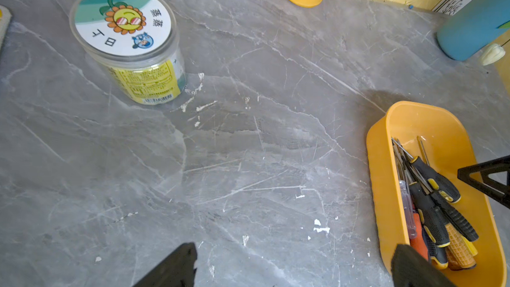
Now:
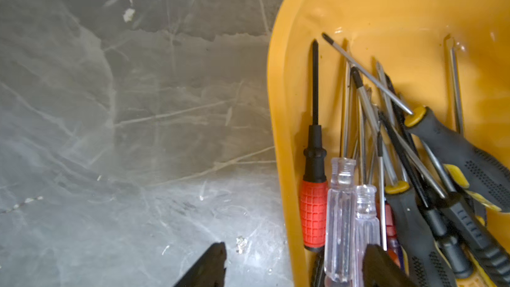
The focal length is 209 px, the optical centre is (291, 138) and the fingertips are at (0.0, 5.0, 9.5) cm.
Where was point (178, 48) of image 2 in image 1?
[217, 136]
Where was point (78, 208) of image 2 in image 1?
[155, 218]
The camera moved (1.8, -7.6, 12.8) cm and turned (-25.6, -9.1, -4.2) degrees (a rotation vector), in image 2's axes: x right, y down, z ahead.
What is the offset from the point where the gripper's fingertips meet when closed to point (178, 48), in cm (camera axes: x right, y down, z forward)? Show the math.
In image 1: (217, 136)
Lens distortion: small
Without the rotation = (217, 136) rotated by (25.6, 9.1, 4.2) degrees = (251, 33)
Disparity in x = 251 − 178 = 73 px
Pixels from centre = 251 − 291 = -40 px
Depth = (focal length × move right − pixels from centre × move ahead) / disparity = (209 × 1.8 − (-40) × 12.8) / 73 = (376.2 − (-512)) / 73 = 888.2 / 73 = 12.2 cm
Right of the camera ≈ -6.6 cm
Down from the camera ≈ -4.9 cm
From the fingertips = (right, down, depth) − fingertips = (-6.6, -4.9, 12.2) − (0.0, 5.0, 9.5) = (-6.6, -9.9, 2.7) cm
Between the fingers? no
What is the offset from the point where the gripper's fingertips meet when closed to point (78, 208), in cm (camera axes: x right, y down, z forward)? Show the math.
In image 1: (155, 218)
Lens distortion: small
Without the rotation = (155, 218) rotated by (25.6, 9.1, 4.2) degrees = (202, 111)
Disparity in x = 202 − 78 = 124 px
Pixels from centre = 202 − 291 = -89 px
Depth = (focal length × move right − pixels from centre × move ahead) / disparity = (209 × 1.8 − (-89) × 12.8) / 124 = (376.2 − (-1139.2)) / 124 = 1515.4 / 124 = 12.2 cm
Right of the camera ≈ -12.5 cm
Down from the camera ≈ 3.9 cm
From the fingertips = (right, down, depth) − fingertips = (-12.5, 3.9, 12.2) − (0.0, 5.0, 9.5) = (-12.5, -1.1, 2.7) cm
Between the fingers? no
